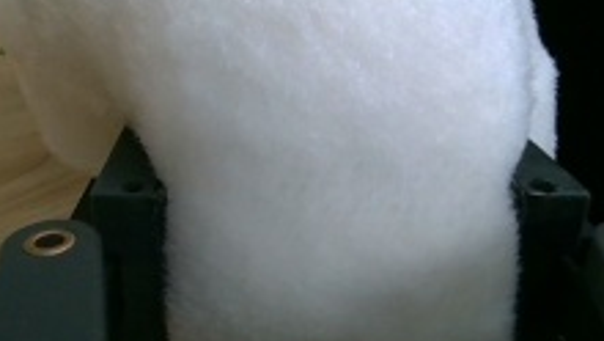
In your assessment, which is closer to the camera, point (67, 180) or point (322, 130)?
point (322, 130)

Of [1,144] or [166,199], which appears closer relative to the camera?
[166,199]

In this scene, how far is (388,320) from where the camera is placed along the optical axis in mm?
82

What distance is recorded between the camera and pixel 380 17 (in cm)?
7.6

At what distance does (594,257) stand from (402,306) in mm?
24

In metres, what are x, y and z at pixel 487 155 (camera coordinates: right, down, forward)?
(0.024, -0.002, 0.080)

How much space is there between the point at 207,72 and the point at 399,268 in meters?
0.036

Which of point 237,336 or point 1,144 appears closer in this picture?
point 237,336

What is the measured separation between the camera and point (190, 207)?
0.262 feet

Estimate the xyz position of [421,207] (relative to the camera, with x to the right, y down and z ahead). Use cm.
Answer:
(1.5, 0.5, 7.9)

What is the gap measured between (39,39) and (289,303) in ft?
0.185

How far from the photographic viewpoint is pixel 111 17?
8.0cm

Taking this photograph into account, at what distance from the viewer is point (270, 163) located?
3.05 inches

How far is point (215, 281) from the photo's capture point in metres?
0.080

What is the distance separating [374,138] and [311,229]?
0.014 meters

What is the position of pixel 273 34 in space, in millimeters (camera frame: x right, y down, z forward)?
(-4, -17, 75)

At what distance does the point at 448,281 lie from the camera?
0.082 m

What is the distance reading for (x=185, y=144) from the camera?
0.079 m

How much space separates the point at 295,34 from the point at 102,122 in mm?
41

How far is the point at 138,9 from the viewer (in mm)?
78

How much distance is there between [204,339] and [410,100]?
43mm
